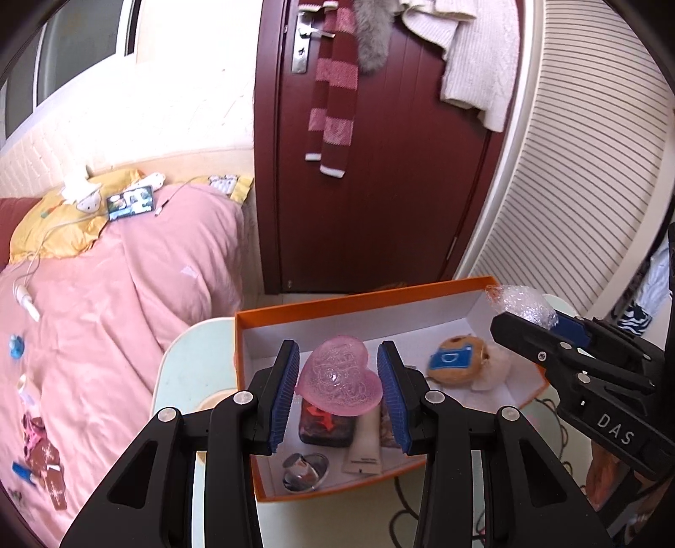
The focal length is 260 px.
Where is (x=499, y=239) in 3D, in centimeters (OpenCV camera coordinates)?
(58.8, -15.5, 79.2)

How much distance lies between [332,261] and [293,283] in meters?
0.19

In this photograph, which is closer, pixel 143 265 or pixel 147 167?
pixel 143 265

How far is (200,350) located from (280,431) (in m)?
0.18

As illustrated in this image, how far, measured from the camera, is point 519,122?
1.892ft

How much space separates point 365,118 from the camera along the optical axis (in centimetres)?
62.6

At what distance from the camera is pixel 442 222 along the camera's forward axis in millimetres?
881

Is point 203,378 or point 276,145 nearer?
point 203,378

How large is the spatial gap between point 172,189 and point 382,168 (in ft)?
2.05

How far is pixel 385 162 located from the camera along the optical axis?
0.72 metres

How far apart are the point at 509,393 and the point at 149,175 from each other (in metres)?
0.91

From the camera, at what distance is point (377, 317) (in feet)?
0.71

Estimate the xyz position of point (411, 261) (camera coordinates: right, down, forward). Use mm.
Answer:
(297, -83, 993)

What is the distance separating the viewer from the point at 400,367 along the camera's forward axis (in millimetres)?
94

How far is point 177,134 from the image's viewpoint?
0.57 m

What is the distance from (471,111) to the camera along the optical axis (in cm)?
60.0

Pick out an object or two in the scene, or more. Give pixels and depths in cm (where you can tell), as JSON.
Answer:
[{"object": "pink heart-shaped dish", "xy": [340, 382], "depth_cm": 11.0}, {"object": "white tube", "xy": [365, 447], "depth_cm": 16.7}, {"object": "orange box", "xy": [359, 306], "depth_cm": 19.8}, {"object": "plush toy", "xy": [458, 365], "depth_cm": 18.7}, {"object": "bed", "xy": [106, 304]}]

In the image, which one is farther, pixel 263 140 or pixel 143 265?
pixel 263 140
